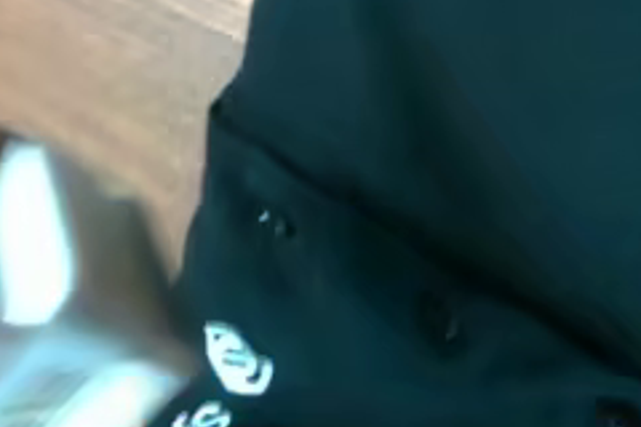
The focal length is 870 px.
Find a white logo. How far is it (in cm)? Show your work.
Pixel: (239, 364)
Endpoints: (207, 339), (264, 388)
Span in pixels = sqrt((264 - 207)^2 + (388 - 339)^2) = 75 px
Real span: about 2.0 cm
Depth = focal length * real span / span in pixels = 870 * 2.0 / 75 = 23.2 cm
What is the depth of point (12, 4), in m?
0.330
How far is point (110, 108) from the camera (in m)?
0.303
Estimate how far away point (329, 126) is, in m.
0.210
